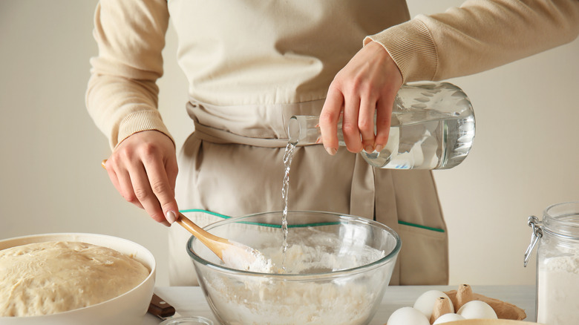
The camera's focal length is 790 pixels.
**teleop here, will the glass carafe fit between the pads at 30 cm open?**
yes

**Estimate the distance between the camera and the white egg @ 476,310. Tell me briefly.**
About 95.5 cm from the camera.

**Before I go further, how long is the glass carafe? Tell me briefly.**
26.5 cm, roughly.

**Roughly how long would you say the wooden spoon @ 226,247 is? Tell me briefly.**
Maybe 27.1 cm.

